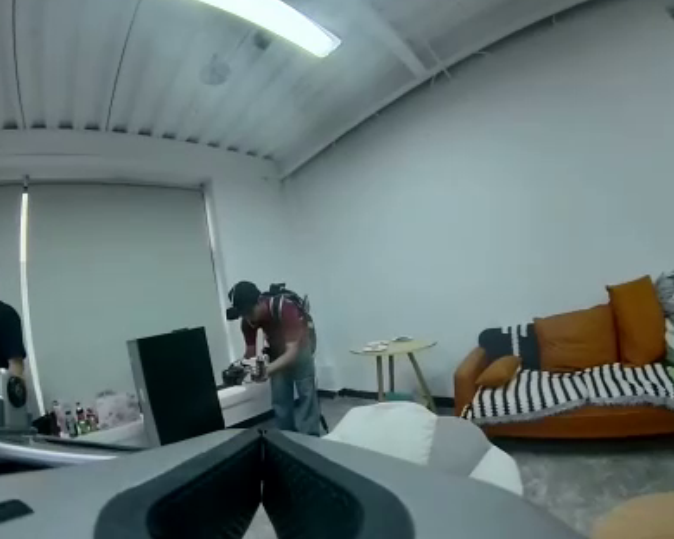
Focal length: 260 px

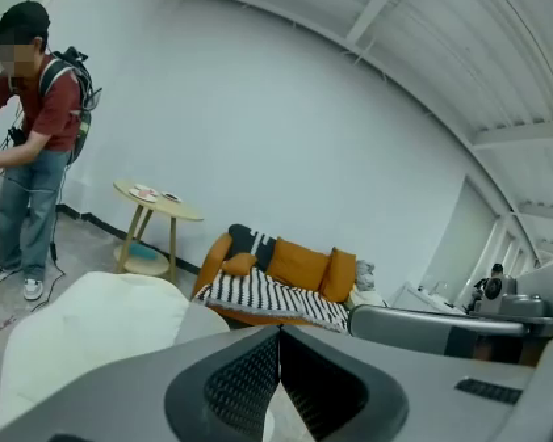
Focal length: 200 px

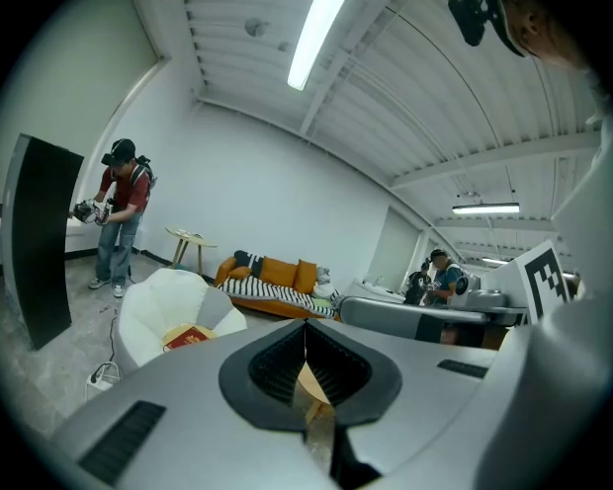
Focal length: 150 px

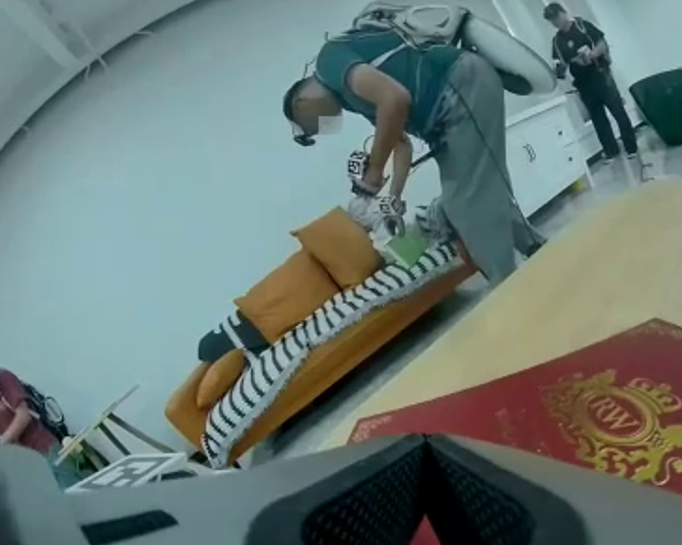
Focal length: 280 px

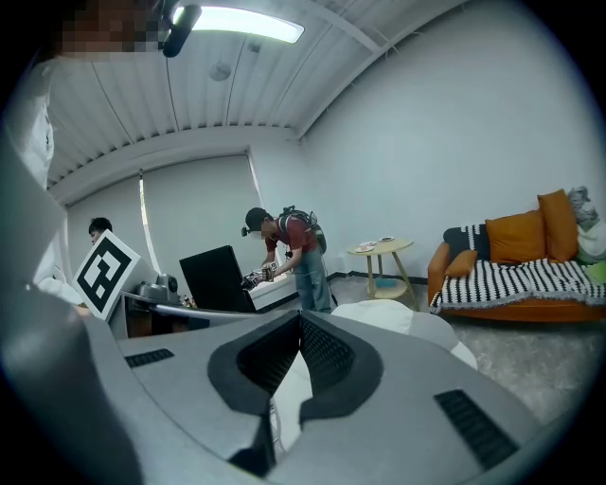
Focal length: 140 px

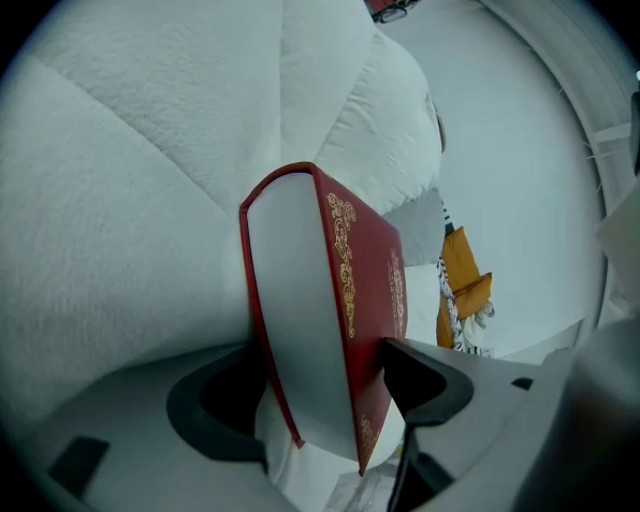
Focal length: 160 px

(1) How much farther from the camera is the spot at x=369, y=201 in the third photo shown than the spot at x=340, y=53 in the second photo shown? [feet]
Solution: 3.4
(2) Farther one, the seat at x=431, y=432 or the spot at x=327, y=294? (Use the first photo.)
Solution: spot at x=327, y=294
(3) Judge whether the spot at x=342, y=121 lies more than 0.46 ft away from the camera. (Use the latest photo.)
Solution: yes
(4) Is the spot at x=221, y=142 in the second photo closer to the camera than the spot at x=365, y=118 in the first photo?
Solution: yes
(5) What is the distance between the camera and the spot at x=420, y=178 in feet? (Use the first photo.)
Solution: 7.5
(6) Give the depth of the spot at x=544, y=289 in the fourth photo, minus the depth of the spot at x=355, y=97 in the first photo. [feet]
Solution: -6.6
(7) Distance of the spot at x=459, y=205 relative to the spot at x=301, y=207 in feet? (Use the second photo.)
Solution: 7.2
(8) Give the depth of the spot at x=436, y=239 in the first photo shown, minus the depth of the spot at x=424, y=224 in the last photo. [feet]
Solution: 5.9
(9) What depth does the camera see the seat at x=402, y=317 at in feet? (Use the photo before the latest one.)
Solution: 1.9
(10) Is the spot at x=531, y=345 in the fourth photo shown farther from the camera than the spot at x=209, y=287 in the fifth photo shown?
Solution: no
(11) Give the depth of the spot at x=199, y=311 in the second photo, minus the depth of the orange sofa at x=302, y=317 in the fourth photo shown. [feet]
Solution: -2.8
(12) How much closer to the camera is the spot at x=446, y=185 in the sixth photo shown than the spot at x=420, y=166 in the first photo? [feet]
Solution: 3.6
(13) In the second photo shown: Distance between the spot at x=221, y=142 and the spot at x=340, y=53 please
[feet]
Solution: 5.1
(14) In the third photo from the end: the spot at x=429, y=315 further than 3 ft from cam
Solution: yes
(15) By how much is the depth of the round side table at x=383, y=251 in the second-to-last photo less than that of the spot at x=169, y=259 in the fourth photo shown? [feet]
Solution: 2.7
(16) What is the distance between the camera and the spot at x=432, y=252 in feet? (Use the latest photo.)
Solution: 1.5
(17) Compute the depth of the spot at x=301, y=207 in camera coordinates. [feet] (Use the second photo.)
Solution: 6.1
